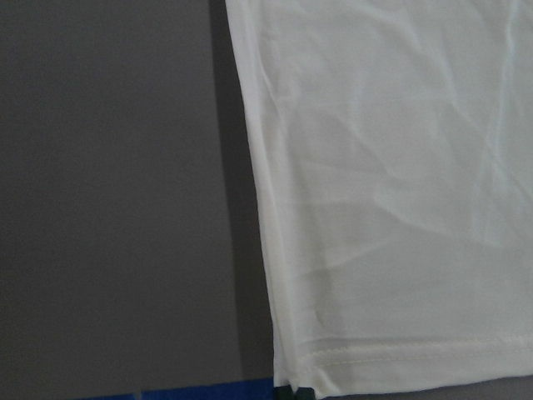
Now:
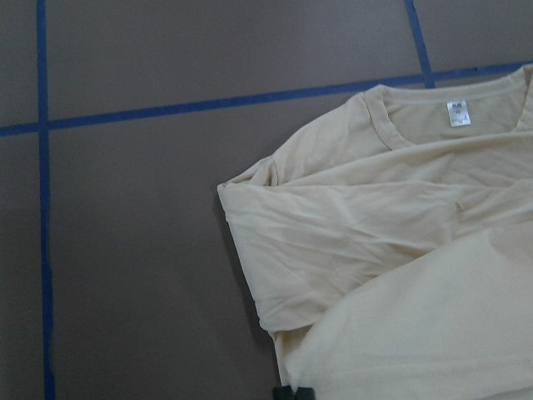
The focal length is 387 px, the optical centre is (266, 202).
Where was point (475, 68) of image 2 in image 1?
out of view
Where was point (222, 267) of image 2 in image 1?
out of view
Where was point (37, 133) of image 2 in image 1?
out of view
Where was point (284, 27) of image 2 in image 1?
out of view
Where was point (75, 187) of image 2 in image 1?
out of view
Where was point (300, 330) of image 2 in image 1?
out of view
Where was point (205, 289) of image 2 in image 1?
out of view
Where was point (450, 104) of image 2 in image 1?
out of view
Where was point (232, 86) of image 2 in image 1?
out of view
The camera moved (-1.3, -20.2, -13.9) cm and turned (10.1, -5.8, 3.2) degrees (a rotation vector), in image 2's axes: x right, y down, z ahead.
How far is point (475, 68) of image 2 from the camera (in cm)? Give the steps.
Match in image 1: out of view, so can't triangulate
Depth by eye ~ 40.7 cm
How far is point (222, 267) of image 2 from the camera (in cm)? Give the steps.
Match in image 1: out of view, so can't triangulate
Depth by eye ~ 36.0 cm
